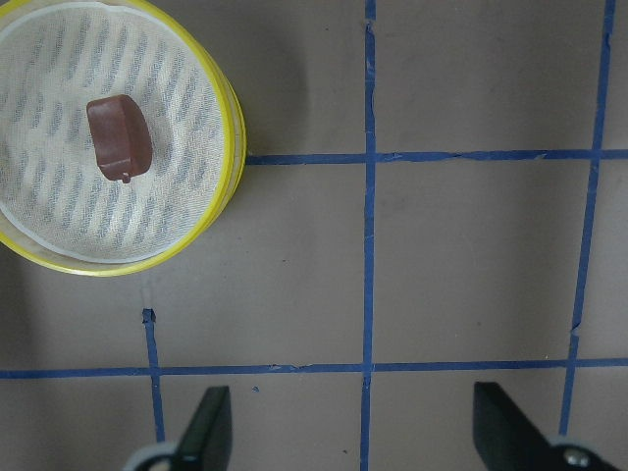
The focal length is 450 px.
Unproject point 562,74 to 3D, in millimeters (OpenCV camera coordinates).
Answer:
(245, -160, 456)

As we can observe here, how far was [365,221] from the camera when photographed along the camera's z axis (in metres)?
0.487

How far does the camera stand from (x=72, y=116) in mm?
378

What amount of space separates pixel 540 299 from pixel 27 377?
1.934ft

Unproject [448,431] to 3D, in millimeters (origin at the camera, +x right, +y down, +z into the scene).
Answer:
(154, 238, 542)

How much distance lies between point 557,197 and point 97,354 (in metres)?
0.536

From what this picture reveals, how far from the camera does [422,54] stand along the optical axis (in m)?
0.452

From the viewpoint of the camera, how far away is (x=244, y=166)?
0.474m

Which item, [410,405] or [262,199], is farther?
[410,405]

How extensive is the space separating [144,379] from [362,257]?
287 millimetres

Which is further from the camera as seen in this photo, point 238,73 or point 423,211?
point 423,211

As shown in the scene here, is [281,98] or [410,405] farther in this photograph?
[410,405]

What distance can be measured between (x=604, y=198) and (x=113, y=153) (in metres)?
0.487

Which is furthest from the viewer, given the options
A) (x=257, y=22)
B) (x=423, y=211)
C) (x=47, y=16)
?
(x=423, y=211)

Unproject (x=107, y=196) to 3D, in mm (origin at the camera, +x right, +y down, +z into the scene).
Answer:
(-183, -31, 391)

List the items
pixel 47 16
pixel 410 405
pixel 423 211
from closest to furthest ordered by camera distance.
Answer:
pixel 47 16 → pixel 423 211 → pixel 410 405

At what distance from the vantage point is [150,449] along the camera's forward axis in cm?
53.9

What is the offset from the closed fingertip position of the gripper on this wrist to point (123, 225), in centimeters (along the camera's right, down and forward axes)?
(-18.2, -6.6, 23.4)

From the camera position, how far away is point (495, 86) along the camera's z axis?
1.501 feet

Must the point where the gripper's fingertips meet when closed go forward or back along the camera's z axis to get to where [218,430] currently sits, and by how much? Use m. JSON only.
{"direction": "back", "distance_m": 0.030}

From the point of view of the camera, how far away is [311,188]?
0.480 m

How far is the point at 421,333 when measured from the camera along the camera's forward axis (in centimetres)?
51.5

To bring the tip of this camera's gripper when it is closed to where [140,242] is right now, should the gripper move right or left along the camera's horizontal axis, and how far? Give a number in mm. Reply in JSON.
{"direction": "left", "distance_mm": 166}

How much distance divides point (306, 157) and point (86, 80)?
21.0cm

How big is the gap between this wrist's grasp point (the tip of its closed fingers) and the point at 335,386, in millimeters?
386

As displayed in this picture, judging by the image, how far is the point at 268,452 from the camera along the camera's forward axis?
54.3 cm

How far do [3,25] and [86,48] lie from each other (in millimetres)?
57
